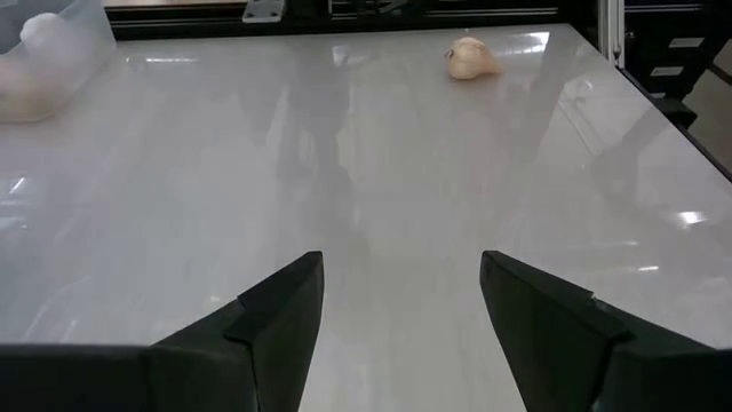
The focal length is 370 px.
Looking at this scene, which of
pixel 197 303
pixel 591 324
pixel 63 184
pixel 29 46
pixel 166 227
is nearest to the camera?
pixel 591 324

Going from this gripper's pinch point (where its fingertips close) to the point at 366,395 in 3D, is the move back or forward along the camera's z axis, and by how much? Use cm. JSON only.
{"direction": "forward", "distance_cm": 8.8}

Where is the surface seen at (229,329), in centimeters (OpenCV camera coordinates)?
(-2.4, 2.0, 6.2)

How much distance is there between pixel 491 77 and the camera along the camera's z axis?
0.41 m

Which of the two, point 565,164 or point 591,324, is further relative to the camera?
point 565,164

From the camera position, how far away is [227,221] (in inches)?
10.96

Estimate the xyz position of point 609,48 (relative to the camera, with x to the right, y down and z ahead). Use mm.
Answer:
(286, -192, 437)

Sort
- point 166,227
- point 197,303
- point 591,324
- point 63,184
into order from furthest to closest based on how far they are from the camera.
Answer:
1. point 63,184
2. point 166,227
3. point 197,303
4. point 591,324

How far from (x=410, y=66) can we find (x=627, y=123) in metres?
0.23

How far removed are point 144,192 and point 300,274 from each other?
26.9cm

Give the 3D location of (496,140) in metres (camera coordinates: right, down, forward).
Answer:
(0.116, -0.063, 0.337)

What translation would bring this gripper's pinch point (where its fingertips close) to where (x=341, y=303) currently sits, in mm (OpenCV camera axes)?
(-27, 40, 124)

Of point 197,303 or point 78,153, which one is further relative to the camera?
point 78,153

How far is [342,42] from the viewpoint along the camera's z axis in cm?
46.3

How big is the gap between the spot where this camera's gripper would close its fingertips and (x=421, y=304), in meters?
0.13

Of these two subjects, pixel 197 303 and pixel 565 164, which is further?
pixel 565 164

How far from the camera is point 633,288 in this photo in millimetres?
237

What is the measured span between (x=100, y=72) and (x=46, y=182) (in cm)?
18.4

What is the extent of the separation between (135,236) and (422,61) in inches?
13.50

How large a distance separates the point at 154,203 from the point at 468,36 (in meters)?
0.41

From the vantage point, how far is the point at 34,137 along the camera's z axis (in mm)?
346

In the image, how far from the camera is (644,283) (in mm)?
240

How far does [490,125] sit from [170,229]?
28.9 cm

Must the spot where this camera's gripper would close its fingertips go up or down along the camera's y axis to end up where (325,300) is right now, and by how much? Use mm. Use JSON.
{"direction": "down", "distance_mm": 38}

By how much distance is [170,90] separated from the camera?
396 millimetres

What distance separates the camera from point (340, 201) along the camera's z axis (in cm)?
28.9

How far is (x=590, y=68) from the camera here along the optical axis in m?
0.42
